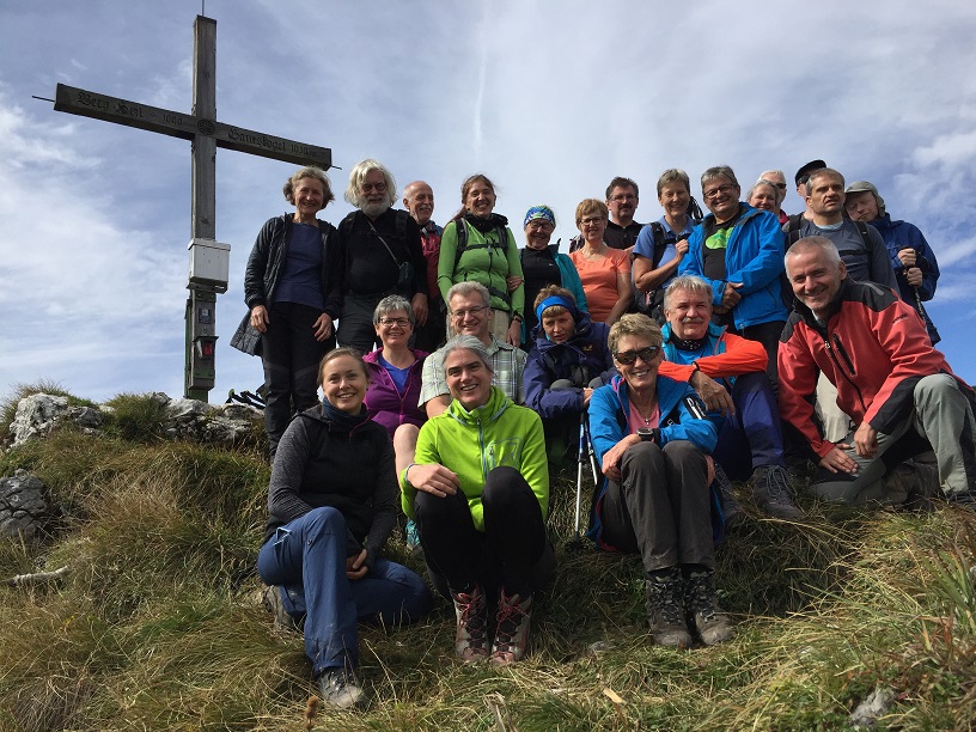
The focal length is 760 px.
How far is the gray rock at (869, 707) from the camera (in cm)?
251.2
